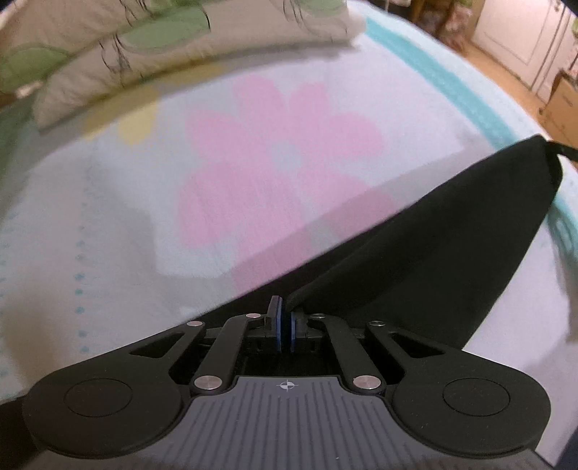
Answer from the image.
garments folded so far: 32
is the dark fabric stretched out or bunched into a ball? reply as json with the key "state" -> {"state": "stretched out"}
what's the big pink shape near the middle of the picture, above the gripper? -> a printed flower
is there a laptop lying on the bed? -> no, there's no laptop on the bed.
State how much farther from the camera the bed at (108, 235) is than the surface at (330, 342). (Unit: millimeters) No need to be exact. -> 81 mm
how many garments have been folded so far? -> 32 garments have been folded so far.
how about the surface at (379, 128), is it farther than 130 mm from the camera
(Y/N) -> Y
